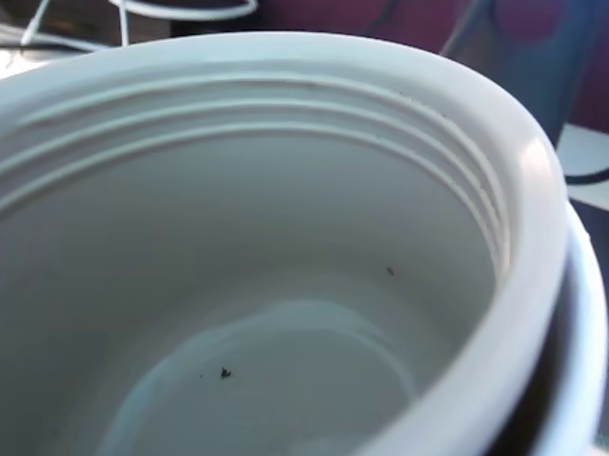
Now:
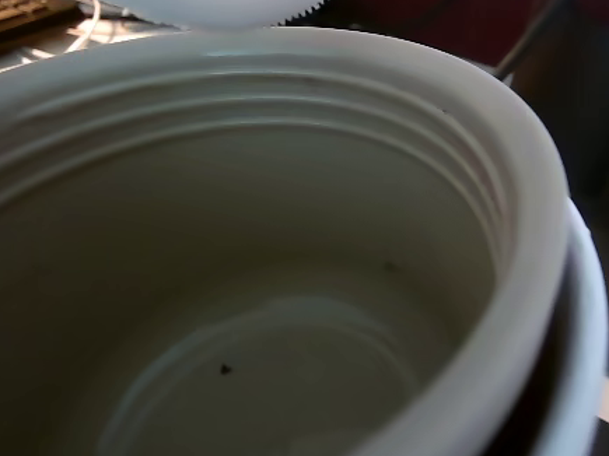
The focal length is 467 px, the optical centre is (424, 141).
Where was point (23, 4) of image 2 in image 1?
out of view
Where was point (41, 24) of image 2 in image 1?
out of view
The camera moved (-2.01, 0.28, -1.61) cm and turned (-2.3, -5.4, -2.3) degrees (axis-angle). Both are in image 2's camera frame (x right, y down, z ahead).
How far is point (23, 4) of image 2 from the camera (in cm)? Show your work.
In image 1: out of view, so can't triangulate
Depth by eye ≈ 37.9 cm
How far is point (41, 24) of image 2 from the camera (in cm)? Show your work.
In image 1: out of view, so can't triangulate
Depth by eye ≈ 37.4 cm
